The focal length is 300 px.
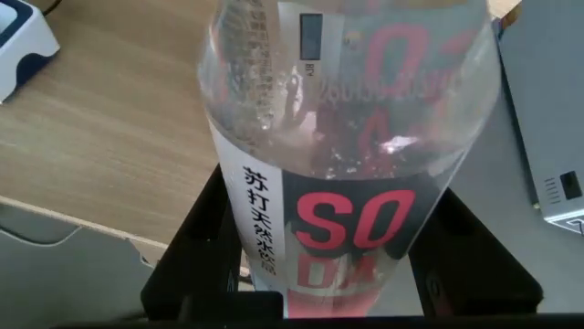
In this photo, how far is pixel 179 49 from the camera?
470mm

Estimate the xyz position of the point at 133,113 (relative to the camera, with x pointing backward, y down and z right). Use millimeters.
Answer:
(-410, -68, -218)

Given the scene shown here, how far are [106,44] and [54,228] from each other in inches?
28.77

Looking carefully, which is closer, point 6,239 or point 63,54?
point 63,54

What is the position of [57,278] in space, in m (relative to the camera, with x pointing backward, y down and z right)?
(-0.840, 0.329, -0.667)

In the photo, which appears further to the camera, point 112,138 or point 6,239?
point 6,239

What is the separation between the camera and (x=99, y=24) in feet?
1.456

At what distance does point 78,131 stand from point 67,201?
9.3cm

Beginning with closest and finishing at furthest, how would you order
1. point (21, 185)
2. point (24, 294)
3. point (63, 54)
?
point (21, 185), point (63, 54), point (24, 294)

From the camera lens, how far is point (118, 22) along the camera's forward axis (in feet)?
1.493

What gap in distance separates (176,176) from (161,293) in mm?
352

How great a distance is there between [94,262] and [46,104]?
68.4cm

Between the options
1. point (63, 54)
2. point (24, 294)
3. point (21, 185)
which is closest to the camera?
point (21, 185)

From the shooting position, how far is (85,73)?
0.409 metres

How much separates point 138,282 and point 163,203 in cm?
68.1

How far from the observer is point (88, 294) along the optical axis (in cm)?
84.8

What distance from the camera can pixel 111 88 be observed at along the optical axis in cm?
41.3

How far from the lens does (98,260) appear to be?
88.4 cm

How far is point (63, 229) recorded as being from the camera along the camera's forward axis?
895 millimetres

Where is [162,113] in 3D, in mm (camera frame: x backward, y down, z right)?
(-424, -71, -184)

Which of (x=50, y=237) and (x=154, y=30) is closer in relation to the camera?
(x=154, y=30)

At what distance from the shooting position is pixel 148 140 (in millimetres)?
403

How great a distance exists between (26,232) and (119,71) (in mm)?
758
